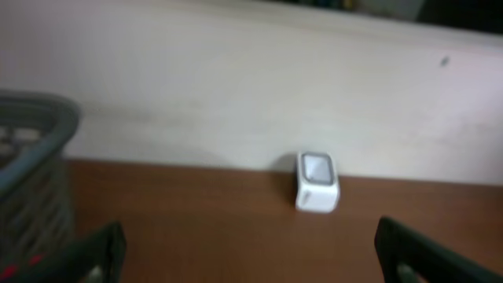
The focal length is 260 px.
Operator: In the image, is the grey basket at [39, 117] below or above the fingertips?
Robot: above
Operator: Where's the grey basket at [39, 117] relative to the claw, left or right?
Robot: left
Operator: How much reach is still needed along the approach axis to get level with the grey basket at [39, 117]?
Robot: about 7.6 in
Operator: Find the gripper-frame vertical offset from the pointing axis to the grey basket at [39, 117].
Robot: down: 1.1 in
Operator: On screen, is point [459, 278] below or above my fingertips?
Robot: below
